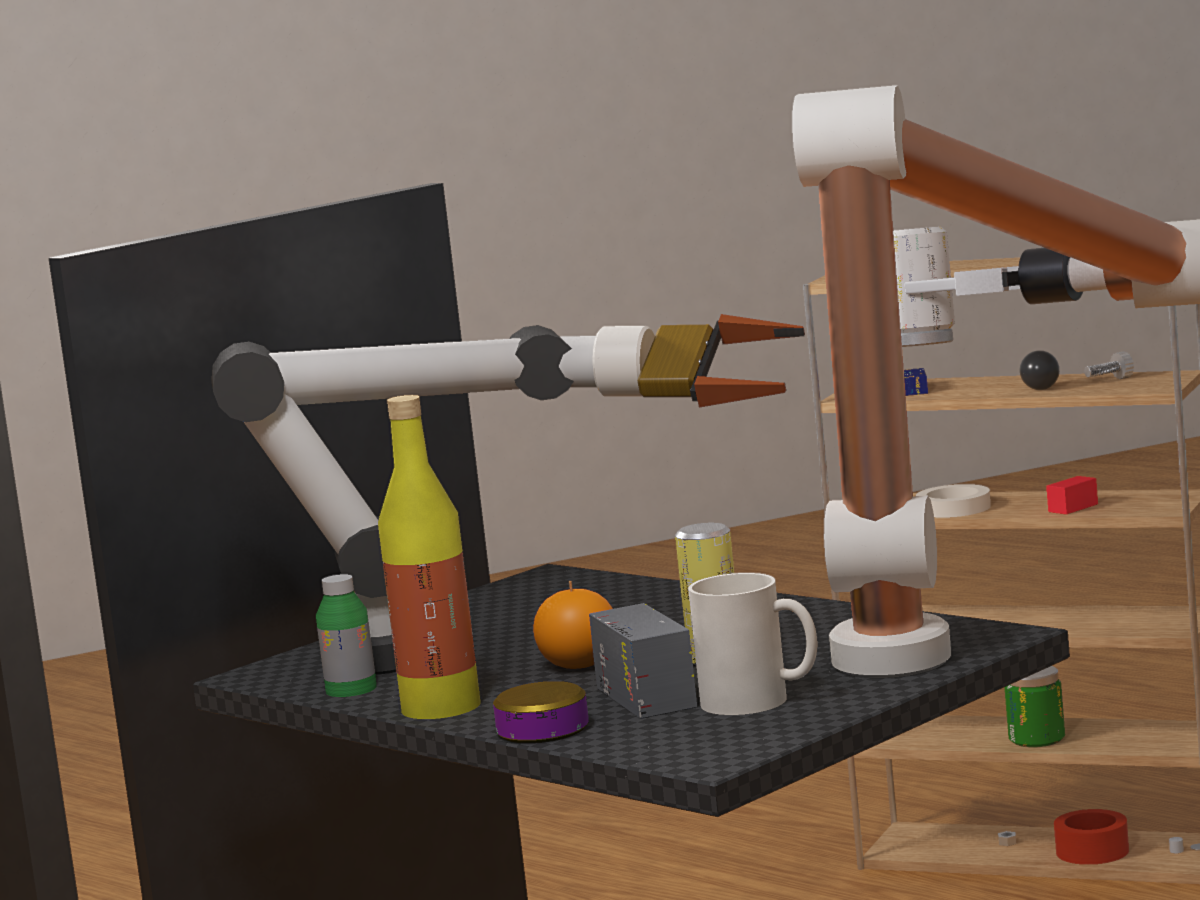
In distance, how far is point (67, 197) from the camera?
5838mm

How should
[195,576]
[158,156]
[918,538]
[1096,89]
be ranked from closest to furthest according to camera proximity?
[918,538], [195,576], [158,156], [1096,89]

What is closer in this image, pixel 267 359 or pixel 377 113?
pixel 267 359

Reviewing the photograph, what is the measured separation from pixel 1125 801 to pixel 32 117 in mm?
2777

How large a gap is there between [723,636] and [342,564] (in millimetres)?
454

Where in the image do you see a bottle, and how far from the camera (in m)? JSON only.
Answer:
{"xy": [425, 579], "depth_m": 2.578}

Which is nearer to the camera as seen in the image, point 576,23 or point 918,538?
point 918,538

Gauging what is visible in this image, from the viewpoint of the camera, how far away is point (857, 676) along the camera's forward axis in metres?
2.590

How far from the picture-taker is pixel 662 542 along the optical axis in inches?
253.19

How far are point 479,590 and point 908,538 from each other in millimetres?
679

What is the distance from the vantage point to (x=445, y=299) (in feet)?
10.485

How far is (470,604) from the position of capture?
302.6 centimetres

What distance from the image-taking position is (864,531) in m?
2.569

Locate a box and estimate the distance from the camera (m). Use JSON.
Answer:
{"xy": [643, 660], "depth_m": 2.524}

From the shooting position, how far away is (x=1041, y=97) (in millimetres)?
6649

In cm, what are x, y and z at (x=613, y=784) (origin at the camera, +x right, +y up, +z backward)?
(1.2, -29.2, -241.1)

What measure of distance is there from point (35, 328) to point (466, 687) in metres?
3.446

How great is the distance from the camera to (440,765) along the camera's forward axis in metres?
3.234

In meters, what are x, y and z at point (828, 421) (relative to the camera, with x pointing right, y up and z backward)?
(0.542, 0.068, -6.564)
